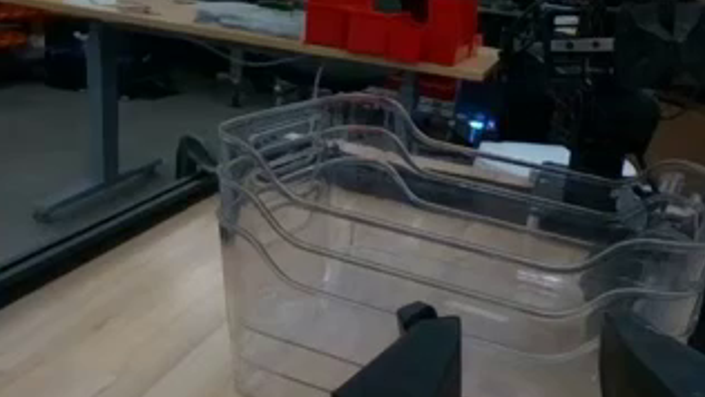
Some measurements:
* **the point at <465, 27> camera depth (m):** 2.437
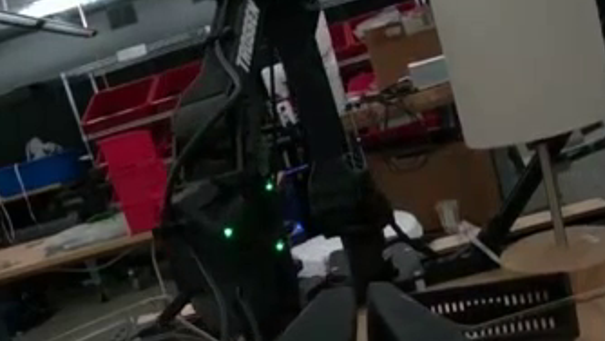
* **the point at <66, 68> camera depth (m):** 5.125
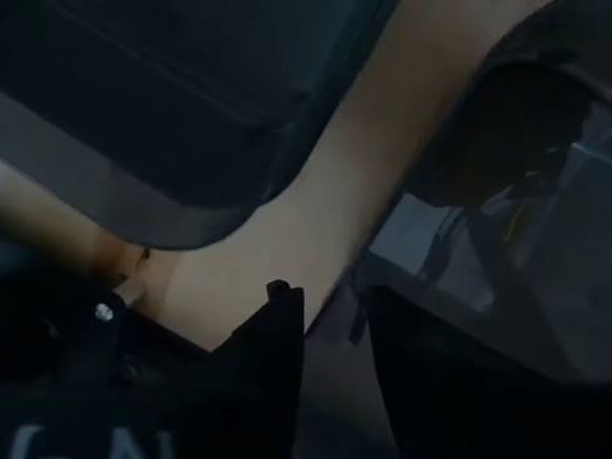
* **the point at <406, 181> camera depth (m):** 0.169
